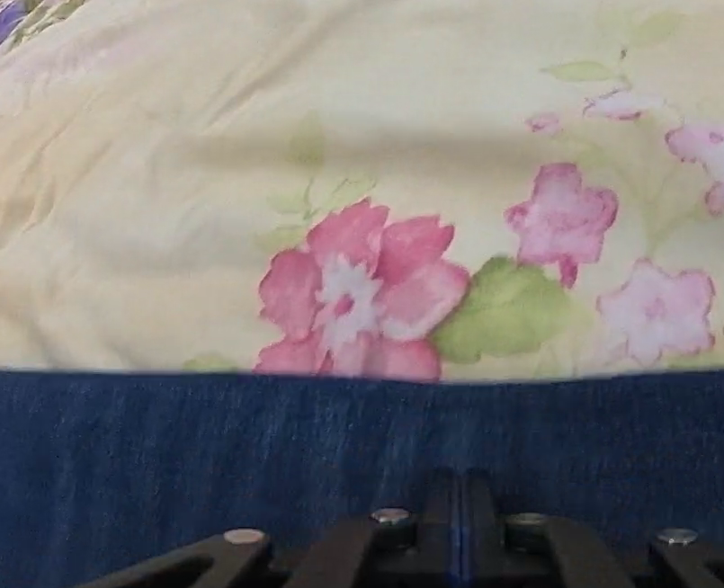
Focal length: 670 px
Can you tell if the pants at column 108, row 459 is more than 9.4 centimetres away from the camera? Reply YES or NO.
YES

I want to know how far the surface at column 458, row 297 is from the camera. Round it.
around 18 centimetres

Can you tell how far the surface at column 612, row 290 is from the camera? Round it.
around 17 centimetres

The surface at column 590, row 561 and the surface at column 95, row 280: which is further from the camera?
the surface at column 95, row 280

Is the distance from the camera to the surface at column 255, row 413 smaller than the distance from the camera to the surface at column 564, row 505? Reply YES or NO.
NO

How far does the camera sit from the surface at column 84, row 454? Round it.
around 20 centimetres

